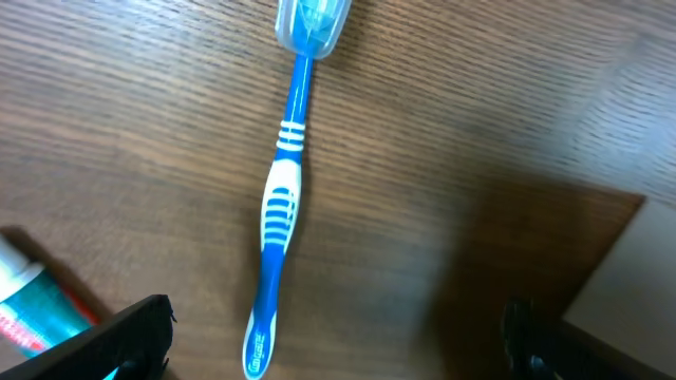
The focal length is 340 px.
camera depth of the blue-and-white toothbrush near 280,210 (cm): 12
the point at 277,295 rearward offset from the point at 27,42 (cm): 4
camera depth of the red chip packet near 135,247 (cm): No red chip packet visible.
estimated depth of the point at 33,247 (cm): 13
